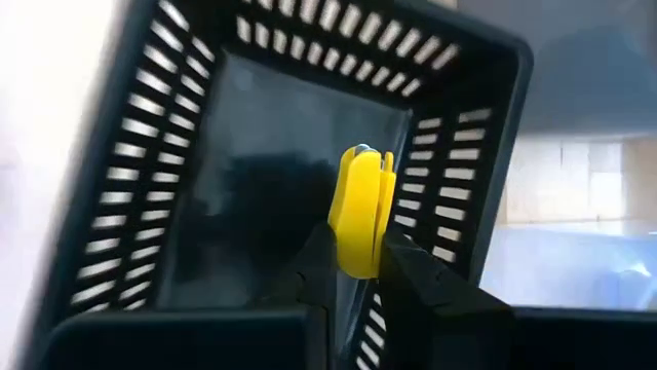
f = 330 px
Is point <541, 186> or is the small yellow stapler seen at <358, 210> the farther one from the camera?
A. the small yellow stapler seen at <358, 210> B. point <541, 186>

B

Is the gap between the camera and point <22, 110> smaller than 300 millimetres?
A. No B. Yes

B

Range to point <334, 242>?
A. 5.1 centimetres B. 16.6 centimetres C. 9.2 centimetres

C

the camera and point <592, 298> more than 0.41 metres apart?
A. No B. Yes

A

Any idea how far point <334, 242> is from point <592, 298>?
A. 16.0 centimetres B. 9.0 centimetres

A

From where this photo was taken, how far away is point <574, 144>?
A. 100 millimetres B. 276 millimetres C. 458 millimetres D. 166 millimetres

D

